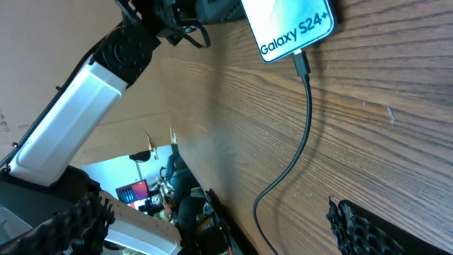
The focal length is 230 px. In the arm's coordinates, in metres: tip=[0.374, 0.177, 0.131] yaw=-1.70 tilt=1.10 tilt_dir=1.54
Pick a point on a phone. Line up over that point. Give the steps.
Phone: pixel (291, 23)
Spot straight below the gripper: (415, 131)
Gap right in the image ≈ -0.098 m
Gap up in the image ≈ 0.058 m
Image right, in the arm's axes = (cos(yaw), sin(yaw)) = (cos(-1.70), sin(-1.70)) = (-0.129, -0.992)
Image up, in the arm's axes = (-sin(yaw), cos(yaw)) = (0.992, -0.129)
Move = gap right · image right + gap up · image up = -0.098 · (-0.129, -0.992) + 0.058 · (0.992, -0.129) = (0.070, 0.090) m
Goal = tip + move = (0.374, 0.177) + (0.070, 0.090) = (0.444, 0.267) m
Distance to move = √(0.070² + 0.090²) = 0.114 m
Lined up before the move (within 0.02 m)? 0.114 ≥ 0.02, so no
